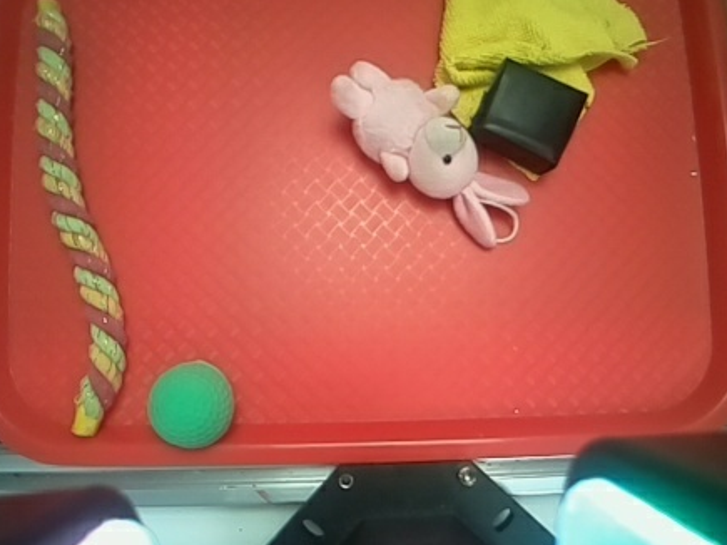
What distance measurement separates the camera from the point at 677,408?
0.279 m

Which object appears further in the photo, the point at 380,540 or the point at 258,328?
the point at 258,328

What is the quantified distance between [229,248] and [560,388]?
7.36 inches

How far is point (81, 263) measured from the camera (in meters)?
0.274

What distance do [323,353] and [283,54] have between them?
0.531 ft

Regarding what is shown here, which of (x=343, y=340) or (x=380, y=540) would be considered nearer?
(x=380, y=540)

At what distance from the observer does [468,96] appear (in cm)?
29.6

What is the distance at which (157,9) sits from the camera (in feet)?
1.010

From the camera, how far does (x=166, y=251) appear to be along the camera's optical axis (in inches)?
11.33

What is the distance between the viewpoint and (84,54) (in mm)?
303

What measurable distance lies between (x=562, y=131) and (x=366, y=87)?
0.099 metres

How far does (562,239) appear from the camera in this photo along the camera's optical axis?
29.3cm

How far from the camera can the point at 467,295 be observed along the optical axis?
11.31 inches

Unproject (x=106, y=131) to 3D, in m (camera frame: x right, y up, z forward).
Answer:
(-0.137, 0.076, 0.297)

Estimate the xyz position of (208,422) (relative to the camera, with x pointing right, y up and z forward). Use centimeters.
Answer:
(-7.1, -6.8, 24.8)

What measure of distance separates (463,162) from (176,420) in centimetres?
18.0

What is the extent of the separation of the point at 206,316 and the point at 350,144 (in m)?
0.117

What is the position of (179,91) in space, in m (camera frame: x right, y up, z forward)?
(-0.098, 0.097, 0.300)

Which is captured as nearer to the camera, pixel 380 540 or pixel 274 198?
pixel 380 540

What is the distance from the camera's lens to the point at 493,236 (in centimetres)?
28.3

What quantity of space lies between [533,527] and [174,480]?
17.9 cm
